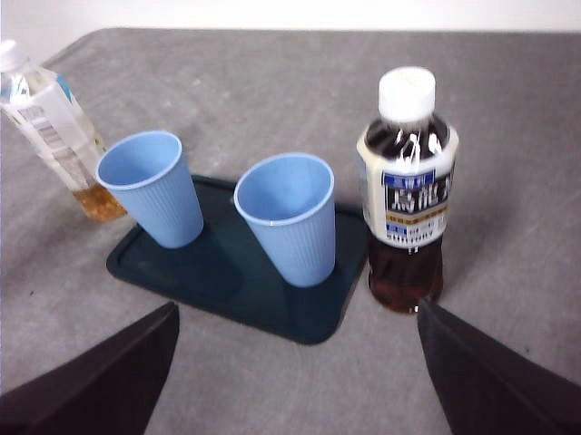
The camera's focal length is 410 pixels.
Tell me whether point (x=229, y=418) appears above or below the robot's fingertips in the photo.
Below.
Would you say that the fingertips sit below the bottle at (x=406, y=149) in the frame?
Yes.
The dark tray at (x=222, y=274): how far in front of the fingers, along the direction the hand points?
Approximately 25.9 cm.
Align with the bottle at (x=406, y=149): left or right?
Right.
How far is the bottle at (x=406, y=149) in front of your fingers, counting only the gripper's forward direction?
Approximately 13.0 cm.
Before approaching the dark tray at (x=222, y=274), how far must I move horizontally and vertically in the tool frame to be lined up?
7.6 cm left, 13.2 cm down.
